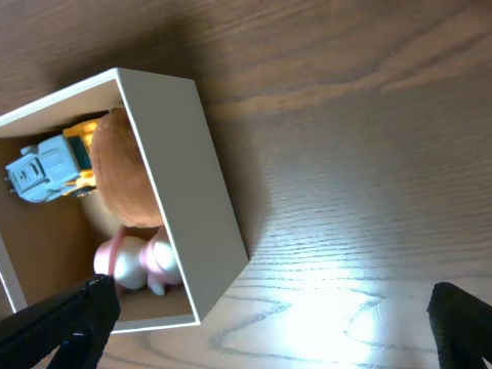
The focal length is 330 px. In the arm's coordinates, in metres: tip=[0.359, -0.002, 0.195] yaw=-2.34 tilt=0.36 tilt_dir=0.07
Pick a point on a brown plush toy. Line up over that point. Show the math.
Brown plush toy: at (117, 163)
Spot straight below the gripper: (336, 180)
Error right in the image: about -0.157 m
Error up in the image: about 0.019 m
Image right, in the arm's axes = (cos(yaw), sin(yaw)) = (cos(-2.34), sin(-2.34)) = (-0.696, -0.718)
Image up, in the arm's axes = (-sin(yaw), cos(yaw)) = (0.718, -0.696)
Move = error right * image right + error up * image up = -0.157 * (-0.696, -0.718) + 0.019 * (0.718, -0.696) = (0.123, 0.100) m
New position = tip + move = (0.359, -0.002) + (0.123, 0.100) = (0.482, 0.098) m
Length of the move = sqrt(0.123^2 + 0.100^2) = 0.159 m
Lined up to begin with (within 0.02 m)? 0.159 >= 0.02, so no
